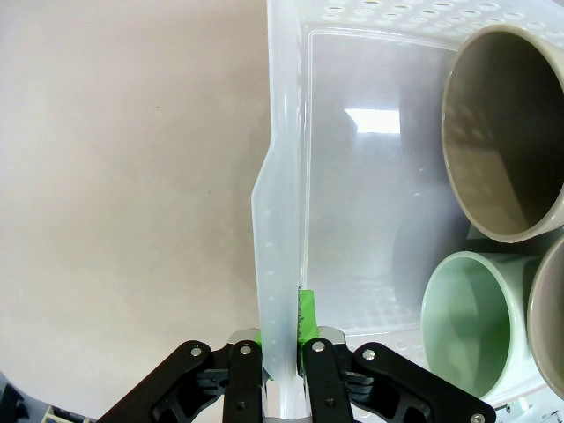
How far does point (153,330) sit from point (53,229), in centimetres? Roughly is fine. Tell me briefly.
Straight-line distance, point (53,229) to point (153,330): 11 centimetres.
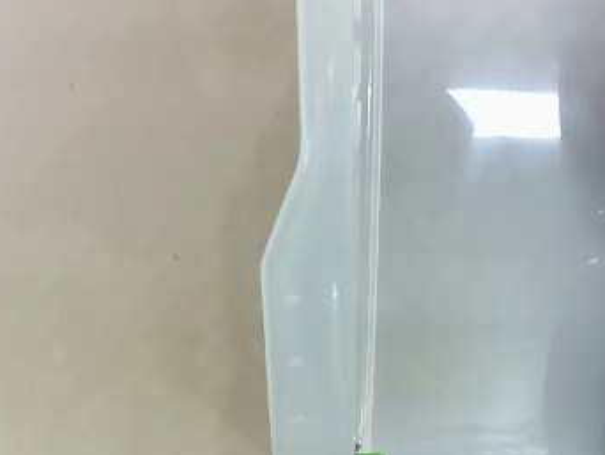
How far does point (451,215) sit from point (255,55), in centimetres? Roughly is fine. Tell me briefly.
Straight-line distance, point (255,55) to point (451,215): 7 centimetres.
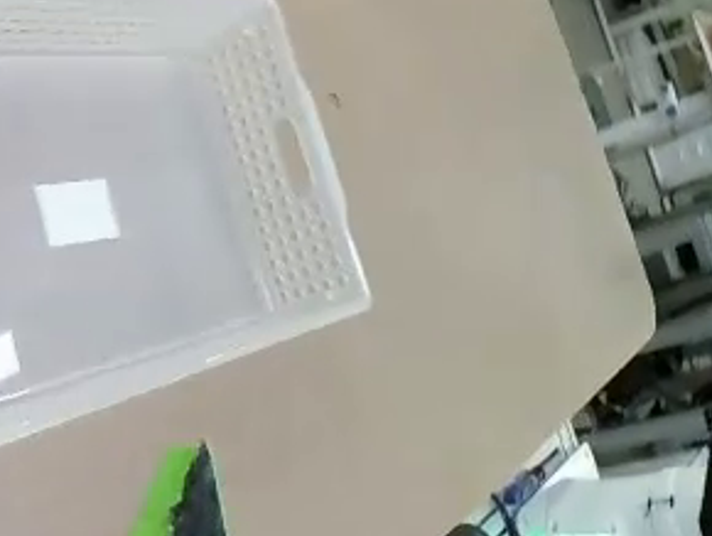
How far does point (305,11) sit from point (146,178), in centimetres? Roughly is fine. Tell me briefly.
Straight-line distance, point (146,178) to point (305,11): 25 centimetres.
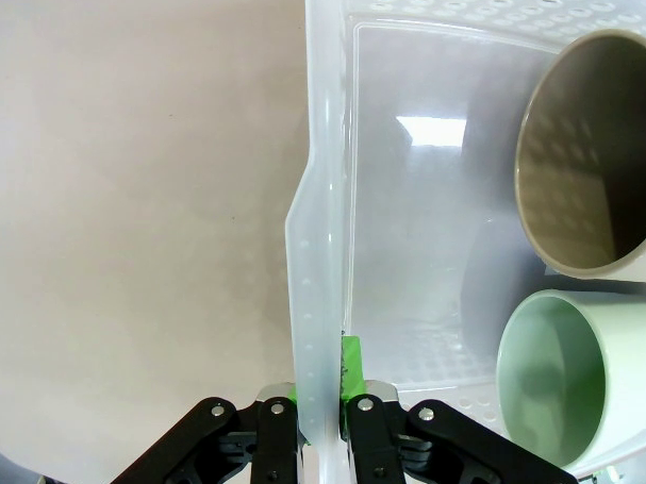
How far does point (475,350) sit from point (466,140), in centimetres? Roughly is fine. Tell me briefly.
Straight-line distance, point (466,140) to point (475,350): 12 centimetres.
